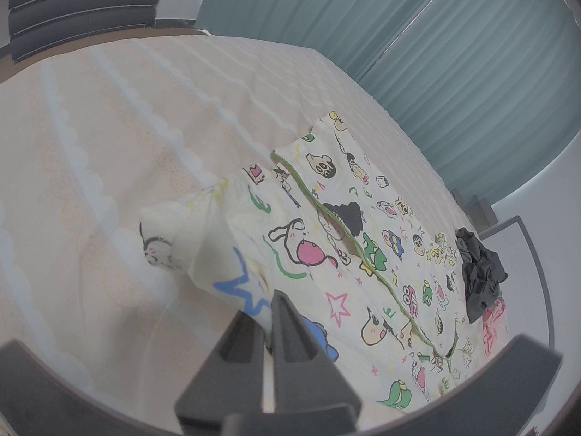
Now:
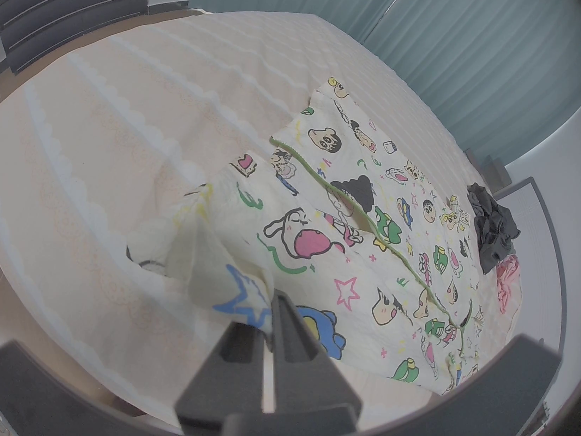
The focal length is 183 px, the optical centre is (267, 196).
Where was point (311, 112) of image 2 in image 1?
[311, 139]
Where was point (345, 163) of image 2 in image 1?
[338, 189]
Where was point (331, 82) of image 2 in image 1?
[332, 115]
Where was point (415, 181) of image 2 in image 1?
[404, 216]
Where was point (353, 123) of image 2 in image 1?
[348, 155]
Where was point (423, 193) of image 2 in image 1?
[411, 228]
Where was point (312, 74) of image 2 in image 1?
[313, 104]
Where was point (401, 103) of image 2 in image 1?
[394, 142]
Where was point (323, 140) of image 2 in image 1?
[319, 165]
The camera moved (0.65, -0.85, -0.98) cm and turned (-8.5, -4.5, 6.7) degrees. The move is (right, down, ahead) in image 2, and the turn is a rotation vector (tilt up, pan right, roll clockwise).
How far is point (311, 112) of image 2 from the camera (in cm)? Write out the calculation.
In image 1: (311, 139)
Lens distortion: too large to triangulate
Estimated depth ≈ 23.8 cm
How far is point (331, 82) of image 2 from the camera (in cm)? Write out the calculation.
In image 1: (332, 115)
Lens distortion: too large to triangulate
Estimated depth ≈ 29.3 cm
